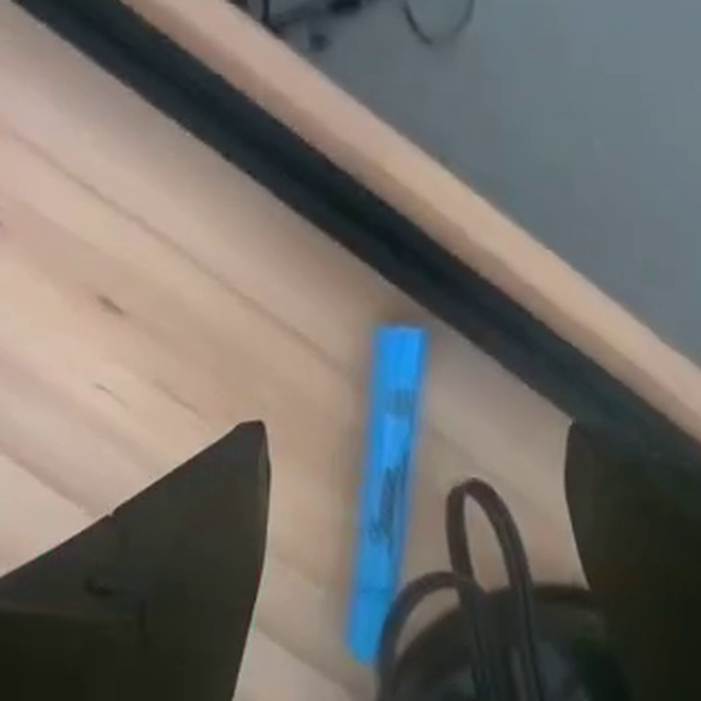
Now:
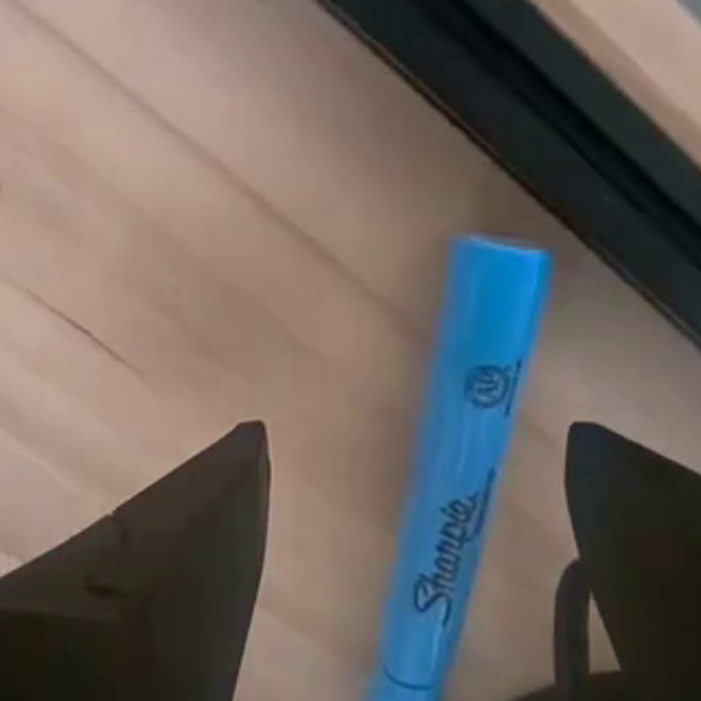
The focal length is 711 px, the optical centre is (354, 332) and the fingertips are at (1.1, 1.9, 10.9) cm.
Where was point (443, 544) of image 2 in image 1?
[383, 501]
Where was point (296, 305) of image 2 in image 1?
[288, 369]
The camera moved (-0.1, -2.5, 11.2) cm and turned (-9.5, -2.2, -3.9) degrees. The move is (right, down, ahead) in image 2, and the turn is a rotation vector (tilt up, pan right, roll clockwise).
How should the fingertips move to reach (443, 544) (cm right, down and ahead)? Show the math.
Same point in image 1: (383, 501)
Lens distortion: small
Corrected for the turn = (383, 501) rotated by (9.5, 2.2, 3.9) degrees = (402, 383)
Disparity in y = 383 - 544 = -161 px
Pixels from centre = 383 - 332 = 51 px
Depth = (focal length * move down - pixels from centre * move ahead) / disparity = (711 * (-2.5) - 51 * 11.2) / (-161) = (-1777.5 - 571.2) / (-161) = -2348.7 / (-161) = 14.6 cm
Right of the camera = (x - centre x) * depth / focal length = (443 - 354) * 14.6 / 711 = 1.8 cm
Down from the camera = (y - centre y) * depth / focal length = (544 - 332) * 14.6 / 711 = 4.4 cm
From the fingertips = (right, down, depth) - fingertips = (1.8, 4.4, 14.6) - (1.1, 1.9, 10.9) = (0.7, 2.5, 3.7) cm
Between the fingers? no
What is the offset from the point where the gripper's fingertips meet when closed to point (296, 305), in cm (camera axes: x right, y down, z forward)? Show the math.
Same point in image 1: (288, 369)
Lens distortion: small
Corrected for the turn = (288, 369) rotated by (9.5, 2.2, 3.9) degrees = (317, 247)
Disparity in y = 247 - 305 = -58 px
Pixels from centre = 247 - 332 = -85 px
Depth = (focal length * move down - pixels from centre * move ahead) / disparity = (711 * (-2.5) - (-85) * 11.2) / (-58) = (-1777.5 - (-952)) / (-58) = -825.5 / (-58) = 14.2 cm
Right of the camera = (x - centre x) * depth / focal length = (296 - 354) * 14.2 / 711 = -1.2 cm
Down from the camera = (y - centre y) * depth / focal length = (305 - 332) * 14.2 / 711 = -0.5 cm
From the fingertips = (right, down, depth) - fingertips = (-1.2, -0.5, 14.2) - (1.1, 1.9, 10.9) = (-2.3, -2.4, 3.3) cm
Between the fingers? no
